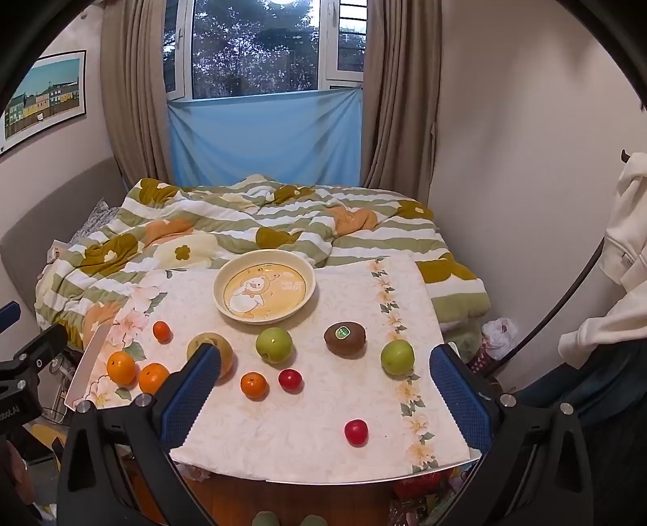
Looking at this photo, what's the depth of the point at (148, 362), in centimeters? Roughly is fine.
34 centimeters
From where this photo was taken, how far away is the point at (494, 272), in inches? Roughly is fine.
32 inches
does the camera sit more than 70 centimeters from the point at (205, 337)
No
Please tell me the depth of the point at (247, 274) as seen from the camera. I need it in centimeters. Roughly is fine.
51 centimeters
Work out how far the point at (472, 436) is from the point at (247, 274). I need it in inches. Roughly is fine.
20 inches
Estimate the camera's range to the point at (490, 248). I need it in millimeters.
843 millimeters
